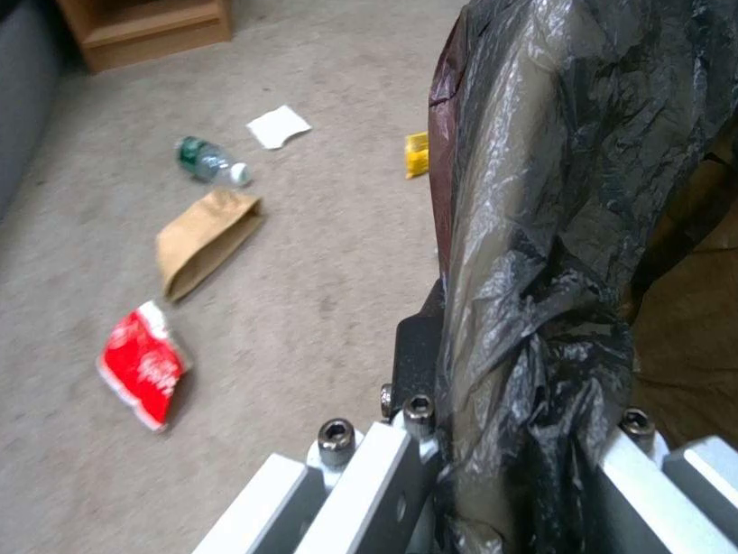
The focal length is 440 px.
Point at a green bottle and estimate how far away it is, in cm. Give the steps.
Location: (207, 161)
Endpoints: (177, 150), (249, 180)
Apparent span = sqrt((249 - 177)^2 + (180 - 150)^2) = 78 px
Real span: about 16.3 cm
Depth = focal length * real span / apparent span = 440 * 16.3 / 78 = 91.9 cm
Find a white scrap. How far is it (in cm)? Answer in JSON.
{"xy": [277, 127], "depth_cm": 98.0}
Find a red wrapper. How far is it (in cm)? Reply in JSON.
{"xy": [141, 373], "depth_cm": 59.9}
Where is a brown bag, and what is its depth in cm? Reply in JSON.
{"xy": [206, 239], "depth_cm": 71.1}
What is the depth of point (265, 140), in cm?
95.7
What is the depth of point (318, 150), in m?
0.914
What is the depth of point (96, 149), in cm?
97.0
